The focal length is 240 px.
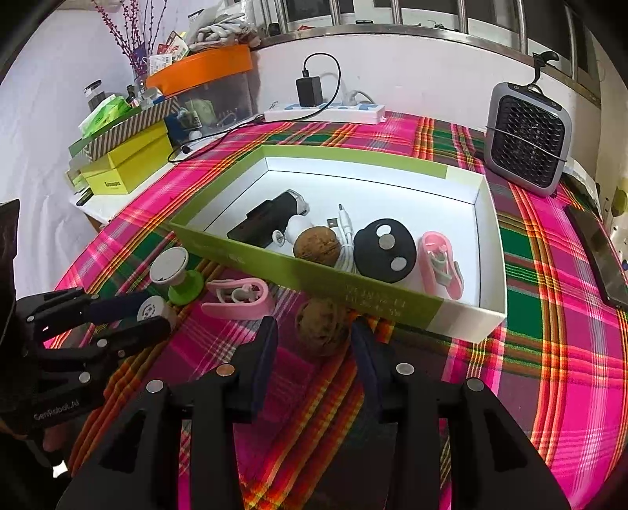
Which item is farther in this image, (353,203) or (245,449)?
(353,203)

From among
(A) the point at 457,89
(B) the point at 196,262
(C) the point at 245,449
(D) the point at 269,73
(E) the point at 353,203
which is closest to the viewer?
(C) the point at 245,449

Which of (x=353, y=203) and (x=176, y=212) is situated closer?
(x=353, y=203)

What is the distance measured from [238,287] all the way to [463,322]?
13.6 centimetres

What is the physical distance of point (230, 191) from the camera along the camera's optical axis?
23.4 centimetres

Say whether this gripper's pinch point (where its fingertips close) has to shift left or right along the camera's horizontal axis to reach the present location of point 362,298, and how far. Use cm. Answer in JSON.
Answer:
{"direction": "right", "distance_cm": 2.6}

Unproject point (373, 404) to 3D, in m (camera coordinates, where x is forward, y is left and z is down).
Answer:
(0.071, -0.021, 0.049)

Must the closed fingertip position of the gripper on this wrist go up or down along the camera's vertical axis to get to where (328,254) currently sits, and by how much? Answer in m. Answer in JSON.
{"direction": "up", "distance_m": 0.042}

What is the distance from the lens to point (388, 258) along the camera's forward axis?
145mm

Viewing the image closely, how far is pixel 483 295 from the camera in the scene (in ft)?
0.420

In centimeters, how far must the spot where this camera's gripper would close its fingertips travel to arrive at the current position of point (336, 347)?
1.7

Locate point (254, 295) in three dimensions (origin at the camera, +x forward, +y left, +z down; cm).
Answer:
(15.3, 3.8, 2.1)

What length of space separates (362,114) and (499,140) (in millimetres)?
253

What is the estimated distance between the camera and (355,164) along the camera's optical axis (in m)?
0.227

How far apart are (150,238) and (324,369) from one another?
24.0 centimetres

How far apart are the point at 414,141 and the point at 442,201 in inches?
6.97

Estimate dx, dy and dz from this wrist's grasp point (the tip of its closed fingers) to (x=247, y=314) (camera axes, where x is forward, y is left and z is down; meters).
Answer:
(0.014, 0.042, -0.004)

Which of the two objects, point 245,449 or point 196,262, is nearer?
point 245,449

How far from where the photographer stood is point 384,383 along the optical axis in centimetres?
7.3

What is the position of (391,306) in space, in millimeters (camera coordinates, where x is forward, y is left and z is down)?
(122, -42, 23)

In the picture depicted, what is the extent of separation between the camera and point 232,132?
46.0 cm

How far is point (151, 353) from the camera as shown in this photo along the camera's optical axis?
13.7 cm

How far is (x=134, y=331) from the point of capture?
0.111 metres

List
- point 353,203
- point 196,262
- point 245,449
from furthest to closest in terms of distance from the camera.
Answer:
point 353,203
point 196,262
point 245,449

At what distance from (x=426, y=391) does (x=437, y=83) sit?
0.553 metres

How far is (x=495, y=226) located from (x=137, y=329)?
241mm

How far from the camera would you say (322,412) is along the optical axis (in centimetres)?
10.7
